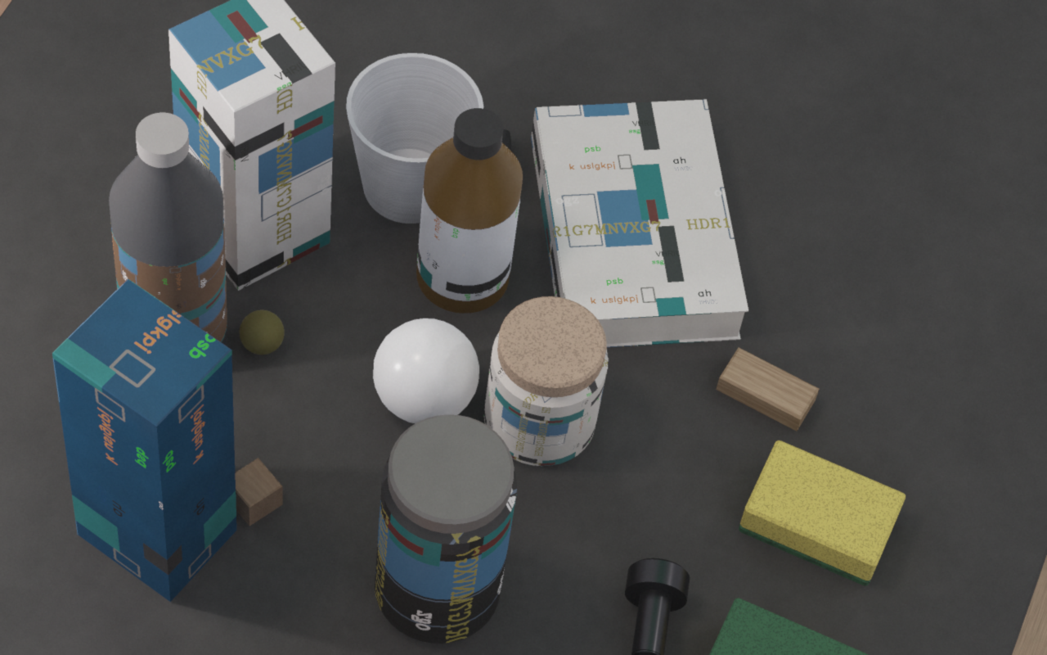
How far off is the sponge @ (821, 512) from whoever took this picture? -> Approx. 1.57 m.
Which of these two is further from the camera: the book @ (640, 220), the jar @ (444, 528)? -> The book.
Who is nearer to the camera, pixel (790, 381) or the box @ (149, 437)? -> The box @ (149, 437).
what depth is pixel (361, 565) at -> Approx. 1.56 m.
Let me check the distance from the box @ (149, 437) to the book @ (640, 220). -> Approx. 0.43 m.
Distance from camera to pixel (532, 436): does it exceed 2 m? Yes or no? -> No.
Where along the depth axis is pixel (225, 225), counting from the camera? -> Approx. 1.61 m.
